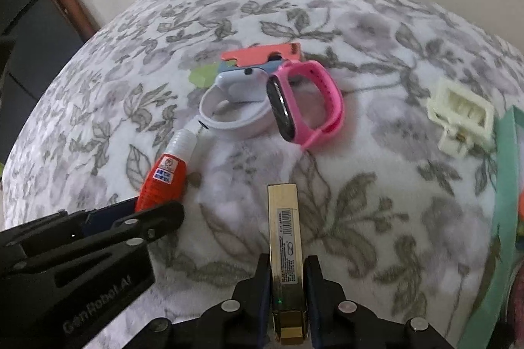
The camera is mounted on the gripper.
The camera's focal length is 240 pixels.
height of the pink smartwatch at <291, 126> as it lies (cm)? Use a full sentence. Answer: In this pose, the height of the pink smartwatch at <291, 126> is 3.7 cm.
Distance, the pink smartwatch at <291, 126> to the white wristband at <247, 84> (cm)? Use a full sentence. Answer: The distance from the pink smartwatch at <291, 126> to the white wristband at <247, 84> is 5.3 cm.
